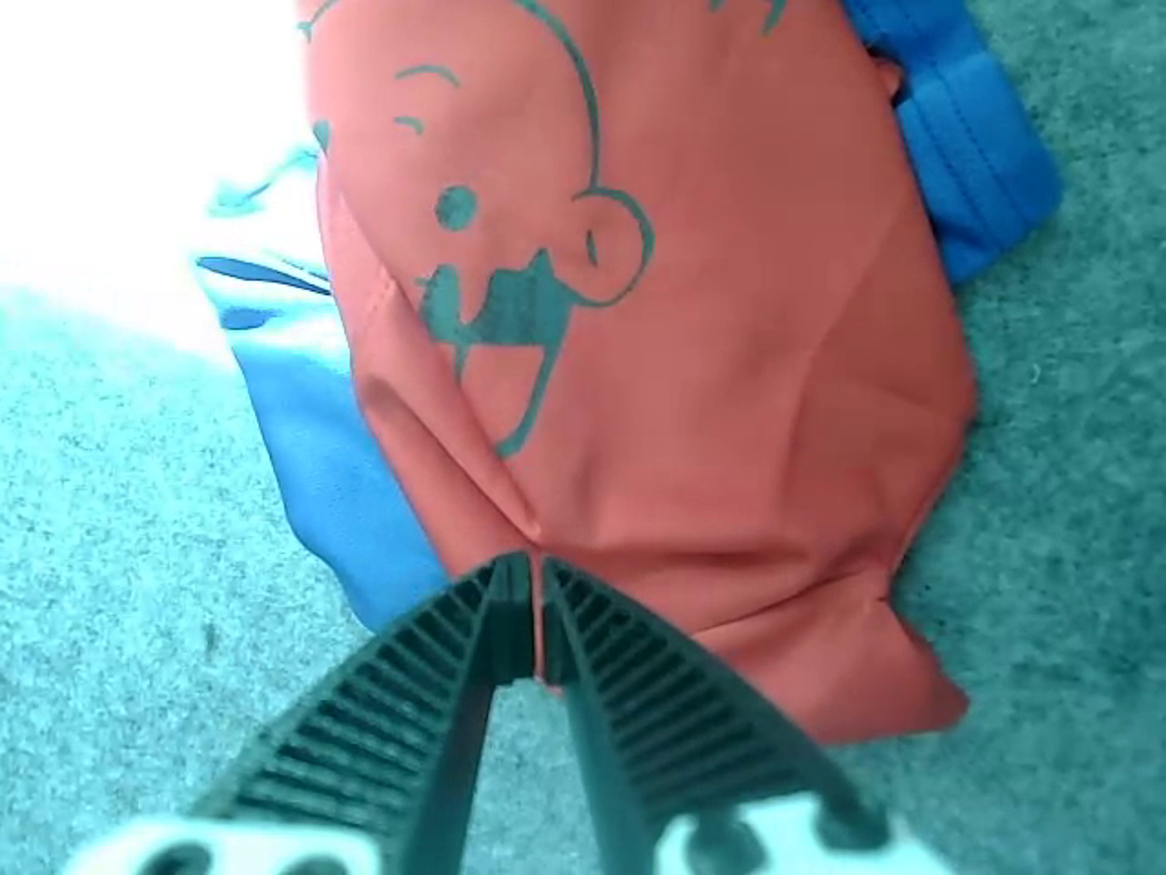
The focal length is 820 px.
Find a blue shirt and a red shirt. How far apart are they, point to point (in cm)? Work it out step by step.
Blue shirt: at (337, 494), depth ≈ 21.2 cm
Red shirt: at (729, 329), depth ≈ 19.3 cm
Offset across the image ≈ 10.5 cm
Depth offset = 21.2 − 19.3 = 1.9 cm
Total distance = √(offset across the image² + depth offset²) = √(10.5² + 1.9²) = 10.7 cm
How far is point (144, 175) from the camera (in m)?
0.261
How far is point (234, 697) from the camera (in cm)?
24.8
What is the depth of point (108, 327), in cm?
26.2
